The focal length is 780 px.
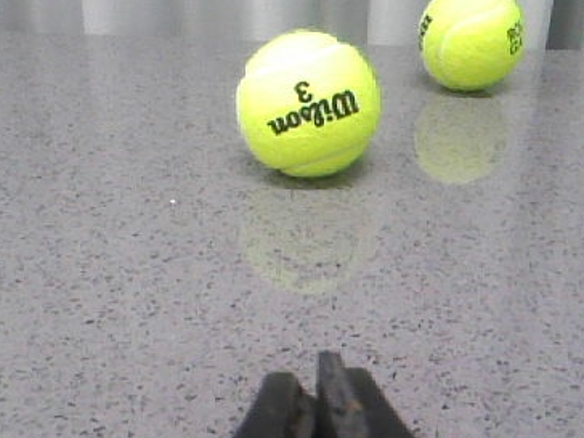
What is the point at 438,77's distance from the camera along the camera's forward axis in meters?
0.516

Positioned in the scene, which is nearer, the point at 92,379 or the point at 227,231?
the point at 92,379

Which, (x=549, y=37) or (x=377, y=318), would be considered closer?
(x=377, y=318)

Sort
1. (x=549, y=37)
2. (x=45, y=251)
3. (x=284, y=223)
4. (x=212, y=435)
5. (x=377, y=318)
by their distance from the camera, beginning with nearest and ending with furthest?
(x=212, y=435) → (x=377, y=318) → (x=45, y=251) → (x=284, y=223) → (x=549, y=37)

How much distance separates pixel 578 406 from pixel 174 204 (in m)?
0.198

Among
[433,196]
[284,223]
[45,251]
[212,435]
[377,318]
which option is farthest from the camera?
[433,196]

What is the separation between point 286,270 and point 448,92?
0.877 feet

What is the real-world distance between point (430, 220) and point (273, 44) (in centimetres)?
11.2

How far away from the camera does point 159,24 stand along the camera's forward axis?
2.187 ft

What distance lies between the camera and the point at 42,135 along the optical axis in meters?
0.439

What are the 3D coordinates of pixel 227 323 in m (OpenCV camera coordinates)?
(-0.022, 0.036, 0.268)

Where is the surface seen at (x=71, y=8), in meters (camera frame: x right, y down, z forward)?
(-0.180, -0.171, 0.657)

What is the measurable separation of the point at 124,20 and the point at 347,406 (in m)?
0.598

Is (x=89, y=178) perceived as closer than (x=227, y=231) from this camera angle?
No

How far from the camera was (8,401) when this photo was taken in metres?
0.230

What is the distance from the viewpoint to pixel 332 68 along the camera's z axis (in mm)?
357

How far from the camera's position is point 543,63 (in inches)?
23.32

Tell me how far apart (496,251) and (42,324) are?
6.90 inches

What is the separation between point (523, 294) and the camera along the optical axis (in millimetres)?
286

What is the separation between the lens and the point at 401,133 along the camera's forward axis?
1.468ft

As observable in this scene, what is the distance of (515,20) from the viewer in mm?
493

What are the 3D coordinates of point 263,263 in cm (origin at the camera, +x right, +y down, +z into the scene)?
(-1.1, 1.8, 30.6)

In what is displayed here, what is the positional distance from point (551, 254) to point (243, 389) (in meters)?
0.148
